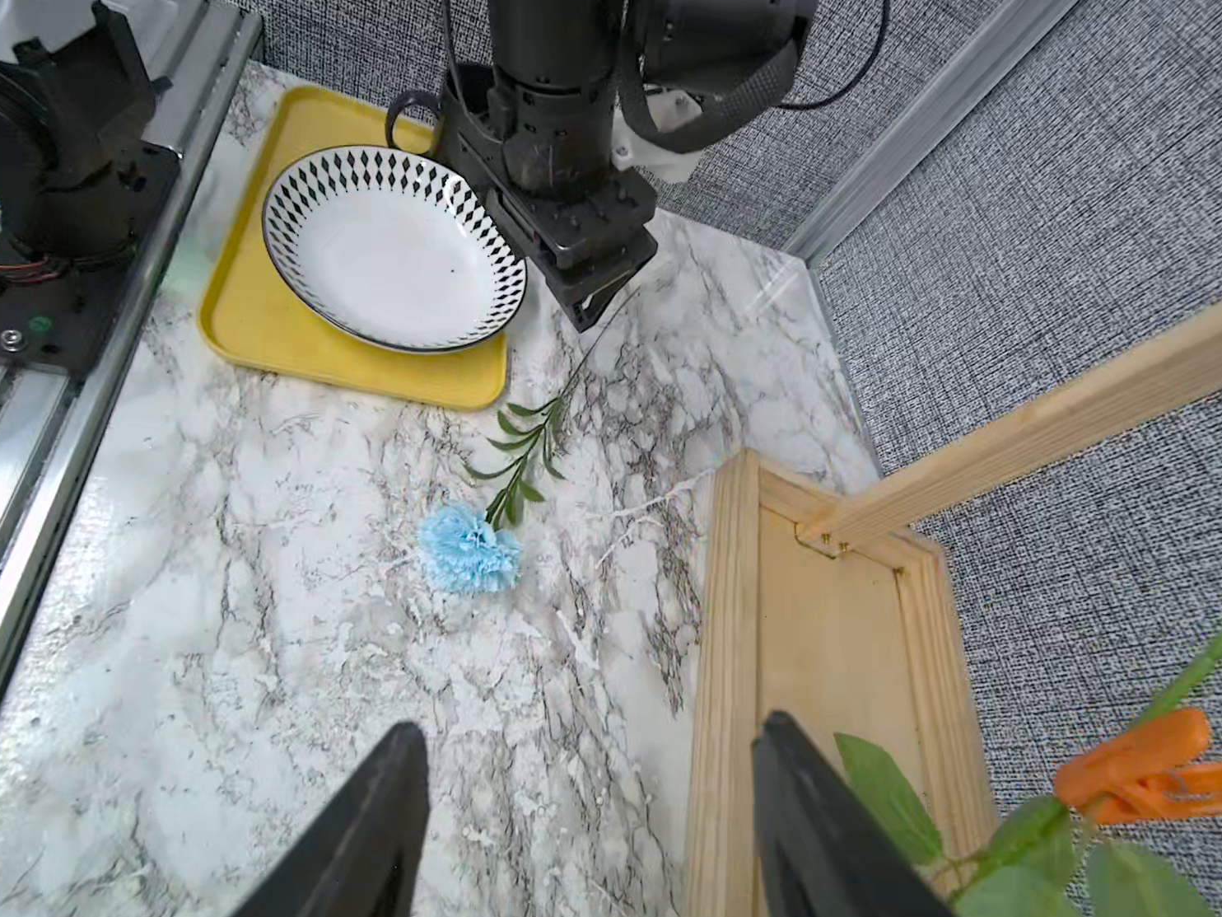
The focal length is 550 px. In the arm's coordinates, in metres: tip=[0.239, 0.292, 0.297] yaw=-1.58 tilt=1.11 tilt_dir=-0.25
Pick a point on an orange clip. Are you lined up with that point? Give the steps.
Orange clip: pixel (1132, 772)
Going straight down, the gripper lands at: (370, 814)
Gap right in the picture ~ 0.194 m
Gap up in the picture ~ 0.007 m
Picture right, in the arm's axes = (cos(yaw), sin(yaw)) = (cos(-1.58), sin(-1.58)) = (-0.009, -1.000)
Picture up, in the arm's axes = (-sin(yaw), cos(yaw)) = (1.000, -0.009)
Move = gap right * picture right + gap up * picture up = 0.194 * (-0.009, -1.000) + 0.007 * (1.000, -0.009) = (0.005, -0.194) m
Target = tip + move = (0.239, 0.292) + (0.005, -0.194) = (0.244, 0.098) m
Length of the move = sqrt(0.005**2 + (-0.194)**2) = 0.194 m
Lined up (within 0.02 m)? 0.194 >= 0.02, so no
